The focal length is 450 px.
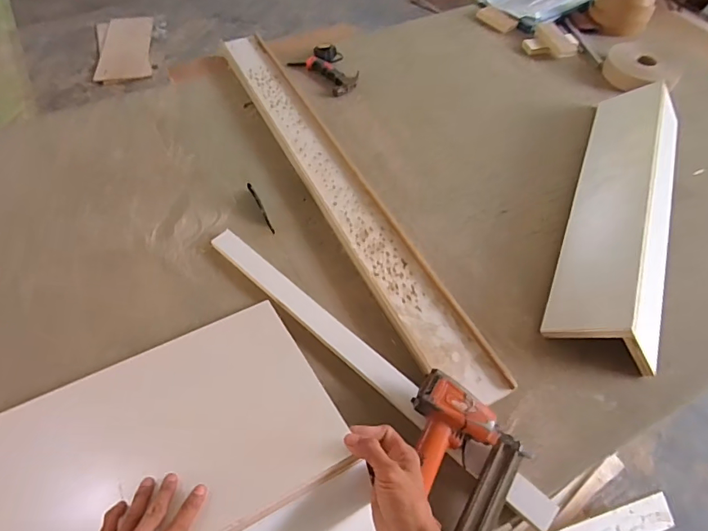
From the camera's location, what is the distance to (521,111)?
1.138 meters

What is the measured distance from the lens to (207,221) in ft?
3.014

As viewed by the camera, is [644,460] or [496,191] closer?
[496,191]

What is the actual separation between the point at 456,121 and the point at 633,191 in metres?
0.442

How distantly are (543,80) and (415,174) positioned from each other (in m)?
0.518

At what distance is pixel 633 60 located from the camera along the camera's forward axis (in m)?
1.239

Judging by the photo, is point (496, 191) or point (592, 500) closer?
point (496, 191)

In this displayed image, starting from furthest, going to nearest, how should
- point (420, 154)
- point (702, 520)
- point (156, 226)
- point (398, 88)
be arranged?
point (702, 520), point (398, 88), point (420, 154), point (156, 226)

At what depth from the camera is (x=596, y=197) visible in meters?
0.911

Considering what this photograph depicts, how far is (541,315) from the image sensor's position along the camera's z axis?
31.01 inches

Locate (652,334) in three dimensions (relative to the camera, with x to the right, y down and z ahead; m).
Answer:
(0.511, 0.119, 0.769)

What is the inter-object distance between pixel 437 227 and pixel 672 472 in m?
1.186

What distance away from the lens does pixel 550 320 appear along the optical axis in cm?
76.8

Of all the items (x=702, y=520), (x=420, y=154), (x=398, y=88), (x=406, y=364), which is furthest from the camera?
(x=702, y=520)

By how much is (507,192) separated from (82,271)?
87.3cm

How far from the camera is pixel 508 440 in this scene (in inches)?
24.47

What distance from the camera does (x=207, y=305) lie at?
2.672 ft

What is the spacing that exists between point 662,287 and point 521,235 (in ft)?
0.856

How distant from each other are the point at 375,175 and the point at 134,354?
0.607 metres

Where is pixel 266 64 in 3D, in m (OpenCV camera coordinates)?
(-0.239, -0.549, 1.225)

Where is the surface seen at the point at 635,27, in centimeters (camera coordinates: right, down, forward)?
(82.9, -70.1, 132.4)

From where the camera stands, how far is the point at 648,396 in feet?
2.350

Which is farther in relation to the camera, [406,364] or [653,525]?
[653,525]
